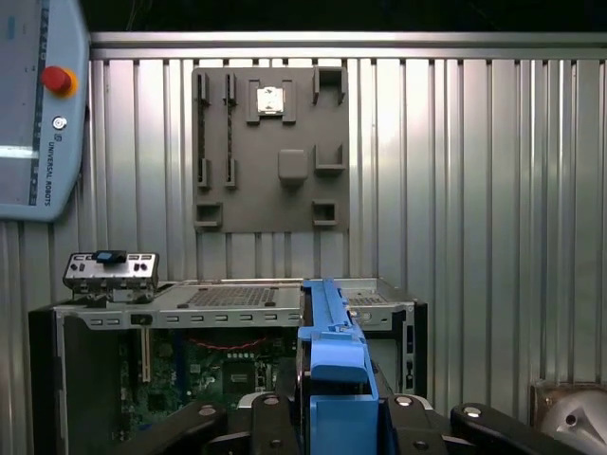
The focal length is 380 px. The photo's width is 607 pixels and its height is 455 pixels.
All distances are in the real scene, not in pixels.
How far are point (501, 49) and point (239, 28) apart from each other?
1.040 m

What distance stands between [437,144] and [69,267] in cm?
46.6

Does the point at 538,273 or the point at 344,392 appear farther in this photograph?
the point at 538,273

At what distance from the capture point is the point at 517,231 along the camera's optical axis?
51.6 centimetres

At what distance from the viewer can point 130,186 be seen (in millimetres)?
498

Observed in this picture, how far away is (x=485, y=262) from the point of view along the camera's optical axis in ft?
1.692

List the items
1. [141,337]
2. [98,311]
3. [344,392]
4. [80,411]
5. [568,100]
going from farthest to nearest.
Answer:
[568,100], [141,337], [80,411], [98,311], [344,392]

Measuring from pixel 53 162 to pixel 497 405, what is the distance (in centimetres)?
67.3

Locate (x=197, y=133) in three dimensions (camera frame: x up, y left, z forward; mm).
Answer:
(125, 133, 469)

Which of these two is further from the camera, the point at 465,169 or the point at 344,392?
the point at 465,169

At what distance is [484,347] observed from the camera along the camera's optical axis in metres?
0.519

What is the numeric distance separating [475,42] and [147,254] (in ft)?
1.646

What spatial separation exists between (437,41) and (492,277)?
33.2cm

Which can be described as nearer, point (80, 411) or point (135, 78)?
point (80, 411)

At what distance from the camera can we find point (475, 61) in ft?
1.667

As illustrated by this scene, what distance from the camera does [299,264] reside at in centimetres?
50.7

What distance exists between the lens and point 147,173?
1.635ft

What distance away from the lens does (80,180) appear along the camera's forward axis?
49.7 cm

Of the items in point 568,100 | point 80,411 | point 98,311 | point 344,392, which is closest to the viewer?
point 344,392

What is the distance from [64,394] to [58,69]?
0.363 meters

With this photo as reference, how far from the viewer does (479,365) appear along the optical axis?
1.704 ft

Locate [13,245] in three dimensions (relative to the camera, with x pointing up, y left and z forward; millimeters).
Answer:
(-18, 387, 495)

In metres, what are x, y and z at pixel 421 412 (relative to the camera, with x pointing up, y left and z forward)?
(-0.051, -0.034, 0.106)
